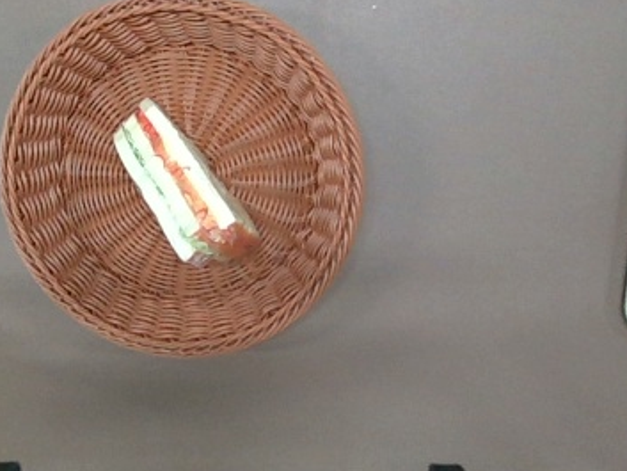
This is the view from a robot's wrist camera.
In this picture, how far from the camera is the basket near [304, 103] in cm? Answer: 57 centimetres
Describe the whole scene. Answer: A round, brown woven basket sits at the upper left on a plain grey surface, with a wedge-shaped sandwich lying inside it. The rest of the surface is mostly empty. Small dark tips, probably the gripper's, show at the bottom edge, and part of something else just enters the frame at the right edge.
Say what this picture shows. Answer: The picture shows a sandwich with white bread and red and green filling lying in a round wicker basket on a grey surface, seen from above.
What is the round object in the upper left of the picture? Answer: A brown woven basket
